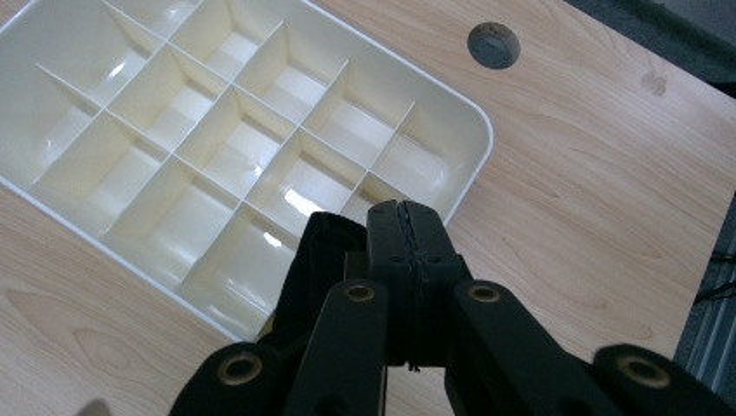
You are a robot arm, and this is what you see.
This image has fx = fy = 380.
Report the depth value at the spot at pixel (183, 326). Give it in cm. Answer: 27.1 centimetres.
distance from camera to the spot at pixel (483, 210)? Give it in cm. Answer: 30.8 centimetres.
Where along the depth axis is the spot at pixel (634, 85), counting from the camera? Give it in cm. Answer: 34.6 centimetres.
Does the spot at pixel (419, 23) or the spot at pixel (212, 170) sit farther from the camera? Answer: The spot at pixel (419, 23).
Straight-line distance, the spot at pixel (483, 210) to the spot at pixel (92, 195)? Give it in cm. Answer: 30.3 centimetres.
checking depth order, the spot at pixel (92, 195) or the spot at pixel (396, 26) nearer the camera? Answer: The spot at pixel (92, 195).
